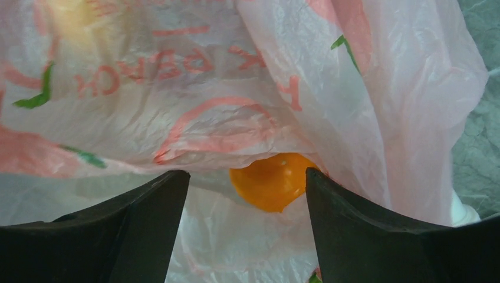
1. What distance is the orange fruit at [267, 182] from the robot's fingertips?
about 0.03m
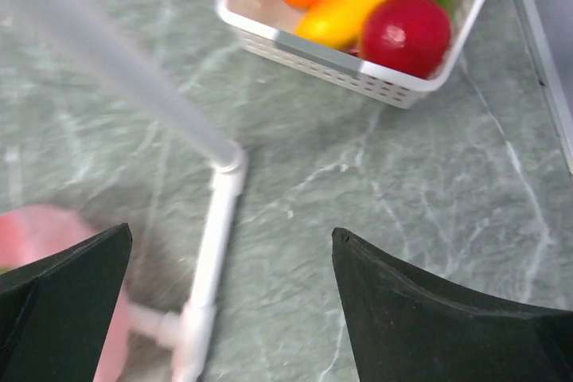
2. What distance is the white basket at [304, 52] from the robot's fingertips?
about 0.21m
